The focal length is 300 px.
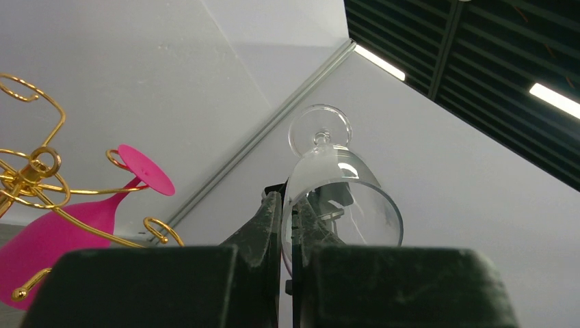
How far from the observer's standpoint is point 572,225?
67.5 centimetres

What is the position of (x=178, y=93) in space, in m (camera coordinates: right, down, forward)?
(-0.253, -0.165, 0.673)

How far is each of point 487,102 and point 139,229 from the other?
245.4 centimetres

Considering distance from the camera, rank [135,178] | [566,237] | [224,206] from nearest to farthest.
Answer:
[135,178] → [566,237] → [224,206]

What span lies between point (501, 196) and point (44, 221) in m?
0.891

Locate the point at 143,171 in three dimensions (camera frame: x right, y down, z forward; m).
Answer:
(-0.152, 0.006, 0.306)

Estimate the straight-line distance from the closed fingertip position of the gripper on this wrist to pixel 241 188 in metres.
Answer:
0.809

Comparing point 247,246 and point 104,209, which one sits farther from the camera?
point 104,209

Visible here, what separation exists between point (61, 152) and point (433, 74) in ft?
8.330

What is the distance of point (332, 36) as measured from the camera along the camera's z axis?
0.900 meters

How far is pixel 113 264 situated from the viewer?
1.30 inches

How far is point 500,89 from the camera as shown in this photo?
203.5 cm

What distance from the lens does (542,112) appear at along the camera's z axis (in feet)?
6.349

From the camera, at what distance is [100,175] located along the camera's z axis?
0.675m

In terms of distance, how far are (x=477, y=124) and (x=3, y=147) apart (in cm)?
292.1

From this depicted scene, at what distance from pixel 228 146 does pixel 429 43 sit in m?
1.927

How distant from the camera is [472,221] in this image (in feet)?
2.400

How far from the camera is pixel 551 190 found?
0.707 meters

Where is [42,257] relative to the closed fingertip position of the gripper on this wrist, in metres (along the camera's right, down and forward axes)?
(-0.231, 0.069, 0.126)

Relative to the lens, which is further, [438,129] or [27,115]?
[438,129]

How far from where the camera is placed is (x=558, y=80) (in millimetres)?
1698

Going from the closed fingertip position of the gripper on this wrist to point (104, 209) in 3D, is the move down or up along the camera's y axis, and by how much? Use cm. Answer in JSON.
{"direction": "down", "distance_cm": 2.8}

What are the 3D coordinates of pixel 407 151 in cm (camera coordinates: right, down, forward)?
(33.2, -4.1, 82.8)

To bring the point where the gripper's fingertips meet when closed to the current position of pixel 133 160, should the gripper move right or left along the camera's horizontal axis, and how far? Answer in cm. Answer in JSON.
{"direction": "left", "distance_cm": 15.9}

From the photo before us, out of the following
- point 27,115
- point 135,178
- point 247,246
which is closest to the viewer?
point 247,246

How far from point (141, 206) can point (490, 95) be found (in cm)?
237.5

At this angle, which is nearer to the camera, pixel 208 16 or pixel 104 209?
pixel 104 209
